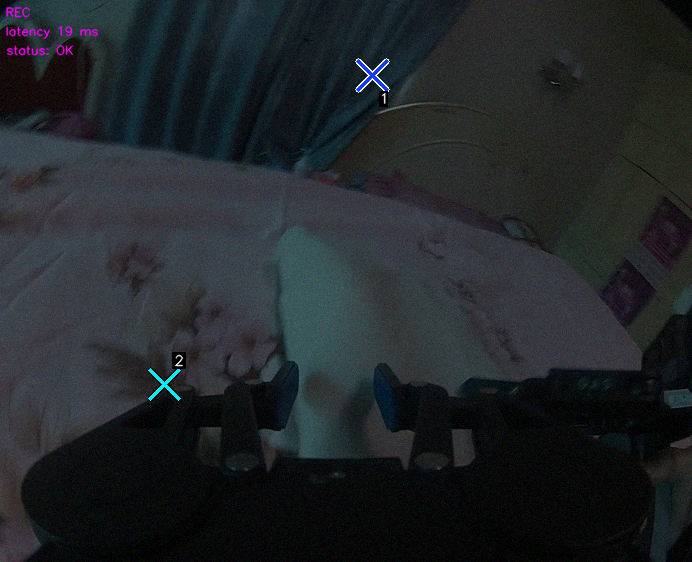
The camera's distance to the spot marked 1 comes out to 1240 millimeters.
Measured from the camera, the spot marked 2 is 173 millimeters away.
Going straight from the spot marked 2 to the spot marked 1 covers 1527 millimeters.
